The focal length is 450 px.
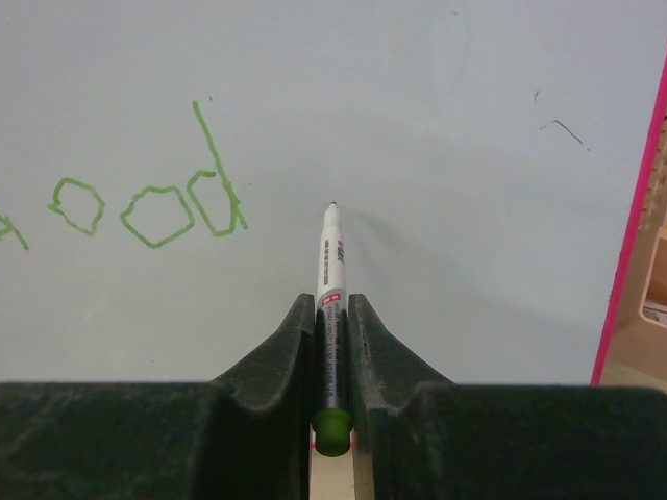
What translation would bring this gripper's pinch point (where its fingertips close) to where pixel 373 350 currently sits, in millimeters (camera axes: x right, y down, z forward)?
(9, 3, -54)

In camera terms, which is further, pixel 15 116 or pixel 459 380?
pixel 459 380

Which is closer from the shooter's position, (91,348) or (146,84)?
(146,84)

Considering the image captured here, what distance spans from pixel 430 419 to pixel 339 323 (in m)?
0.096

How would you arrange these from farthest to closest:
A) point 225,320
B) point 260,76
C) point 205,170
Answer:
point 225,320
point 205,170
point 260,76

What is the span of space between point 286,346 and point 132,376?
24.0cm

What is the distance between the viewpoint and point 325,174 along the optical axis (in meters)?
0.231

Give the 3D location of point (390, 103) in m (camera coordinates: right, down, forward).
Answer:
(0.027, -0.069, 0.215)

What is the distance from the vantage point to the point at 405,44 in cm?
20.3

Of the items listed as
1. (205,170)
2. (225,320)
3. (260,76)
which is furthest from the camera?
(225,320)

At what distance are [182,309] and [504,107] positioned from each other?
0.682 ft

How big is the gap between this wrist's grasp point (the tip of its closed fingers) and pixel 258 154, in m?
0.109

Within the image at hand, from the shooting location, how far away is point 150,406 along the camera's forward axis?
0.033m

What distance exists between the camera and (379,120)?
218 millimetres

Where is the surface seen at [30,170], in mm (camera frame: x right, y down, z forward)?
(-159, -42, 237)

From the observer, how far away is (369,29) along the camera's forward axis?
7.93 inches

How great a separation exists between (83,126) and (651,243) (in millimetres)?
350

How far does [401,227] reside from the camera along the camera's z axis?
241mm

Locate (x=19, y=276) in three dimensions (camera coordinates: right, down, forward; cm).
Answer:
(-18.5, 1.6, 26.5)

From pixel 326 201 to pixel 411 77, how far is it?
0.073 meters

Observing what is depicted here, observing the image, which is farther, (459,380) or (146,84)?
(459,380)

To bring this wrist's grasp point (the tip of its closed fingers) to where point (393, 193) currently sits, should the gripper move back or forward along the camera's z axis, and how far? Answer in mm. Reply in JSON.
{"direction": "forward", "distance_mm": 84}

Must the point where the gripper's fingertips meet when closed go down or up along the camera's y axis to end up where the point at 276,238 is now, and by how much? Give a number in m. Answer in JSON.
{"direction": "up", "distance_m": 0.024}

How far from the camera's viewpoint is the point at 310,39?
0.204 meters

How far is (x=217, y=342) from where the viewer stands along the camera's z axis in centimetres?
28.0

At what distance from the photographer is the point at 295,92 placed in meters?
0.214

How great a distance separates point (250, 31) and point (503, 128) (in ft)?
0.414
